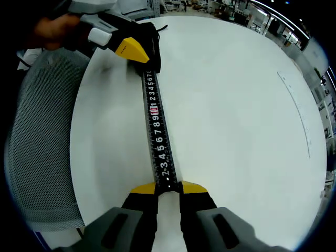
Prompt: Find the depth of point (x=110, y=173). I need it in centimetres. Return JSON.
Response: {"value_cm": 12.9}

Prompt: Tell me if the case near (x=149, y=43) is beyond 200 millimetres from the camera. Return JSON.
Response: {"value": false}

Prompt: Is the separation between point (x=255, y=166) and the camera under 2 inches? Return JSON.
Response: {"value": false}

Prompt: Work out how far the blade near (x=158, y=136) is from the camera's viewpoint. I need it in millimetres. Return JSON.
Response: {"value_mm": 129}

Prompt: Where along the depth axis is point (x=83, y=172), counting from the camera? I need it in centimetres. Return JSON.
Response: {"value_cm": 12.8}

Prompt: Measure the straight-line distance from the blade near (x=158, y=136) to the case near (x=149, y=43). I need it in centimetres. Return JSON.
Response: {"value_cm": 13.4}

